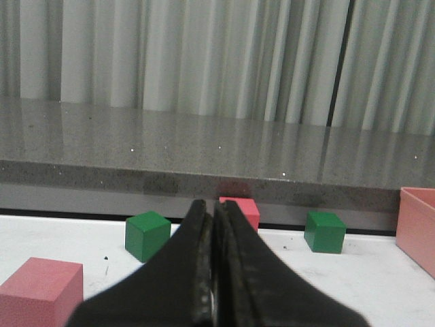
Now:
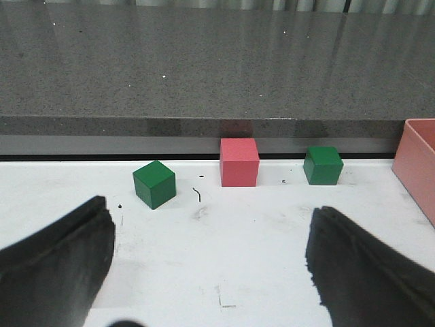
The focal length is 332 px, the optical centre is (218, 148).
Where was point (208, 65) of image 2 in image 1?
[207, 144]
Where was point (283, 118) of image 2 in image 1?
[281, 180]
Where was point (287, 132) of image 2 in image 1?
[286, 196]
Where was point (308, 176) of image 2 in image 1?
[310, 244]
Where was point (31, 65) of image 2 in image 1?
[39, 132]
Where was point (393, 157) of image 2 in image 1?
[395, 234]
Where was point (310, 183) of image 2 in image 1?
[313, 250]
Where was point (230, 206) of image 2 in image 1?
hidden
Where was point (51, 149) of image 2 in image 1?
[41, 203]
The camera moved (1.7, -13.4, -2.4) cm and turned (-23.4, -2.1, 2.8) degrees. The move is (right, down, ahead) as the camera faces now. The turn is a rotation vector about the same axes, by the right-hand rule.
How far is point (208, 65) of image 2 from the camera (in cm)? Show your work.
In image 1: (207, 144)
Lens distortion: small
Corrected for the turn = (207, 144) rotated by (23.4, 2.1, -2.8) degrees = (215, 0)
Parallax in y = 0 − 65 = -65 px
Pixels from centre = 0 − 148 = -148 px
Depth = (focal length × move down − pixels from centre × move ahead) / parallax = (332 × (-13.4) − (-148) × (-2.4)) / (-65) = (-4448.8 − 355.2) / (-65) = -4804 / (-65) = 73.9 cm
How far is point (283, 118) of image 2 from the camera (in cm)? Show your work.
In image 1: (281, 180)
Lens distortion: small
Corrected for the turn = (281, 180) rotated by (23.4, 2.1, -2.8) degrees = (295, 37)
Parallax in y = 37 − 118 = -81 px
Pixels from centre = 37 − 148 = -111 px
Depth = (focal length × move down − pixels from centre × move ahead) / parallax = (332 × (-13.4) − (-111) × (-2.4)) / (-81) = (-4448.8 − 266.4) / (-81) = -4715.2 / (-81) = 58.2 cm
